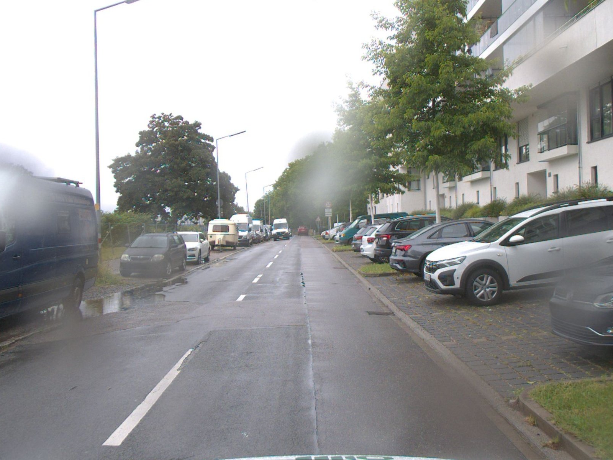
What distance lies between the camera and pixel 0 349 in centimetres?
907

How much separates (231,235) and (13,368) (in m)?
37.0

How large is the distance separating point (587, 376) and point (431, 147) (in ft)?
41.5

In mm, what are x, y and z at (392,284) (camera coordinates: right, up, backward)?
(2308, -1396, -16627)

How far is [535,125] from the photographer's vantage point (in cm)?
3245

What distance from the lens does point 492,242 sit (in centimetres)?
1100

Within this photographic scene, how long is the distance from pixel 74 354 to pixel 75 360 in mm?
580

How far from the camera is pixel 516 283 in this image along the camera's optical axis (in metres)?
10.9

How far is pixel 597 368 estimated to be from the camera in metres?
6.35

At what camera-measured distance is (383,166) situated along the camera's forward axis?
35.4 meters

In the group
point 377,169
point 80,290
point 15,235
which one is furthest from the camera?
point 377,169

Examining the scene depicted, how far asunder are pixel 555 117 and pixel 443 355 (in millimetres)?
26434

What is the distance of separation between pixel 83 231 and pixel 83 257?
1.85 feet

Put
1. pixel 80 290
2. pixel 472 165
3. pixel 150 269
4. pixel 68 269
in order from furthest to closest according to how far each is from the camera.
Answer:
1. pixel 150 269
2. pixel 472 165
3. pixel 80 290
4. pixel 68 269

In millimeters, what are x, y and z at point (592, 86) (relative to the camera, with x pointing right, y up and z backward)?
(12024, 5720, -25850)

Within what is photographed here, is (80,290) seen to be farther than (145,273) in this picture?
No

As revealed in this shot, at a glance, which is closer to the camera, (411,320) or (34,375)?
(34,375)

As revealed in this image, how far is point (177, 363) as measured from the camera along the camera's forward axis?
709 centimetres

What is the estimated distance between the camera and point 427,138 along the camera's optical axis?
1748 centimetres

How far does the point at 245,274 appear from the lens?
22554 millimetres

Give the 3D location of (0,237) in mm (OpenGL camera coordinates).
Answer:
(-4718, -110, -9578)

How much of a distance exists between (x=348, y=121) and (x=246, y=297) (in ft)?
76.2
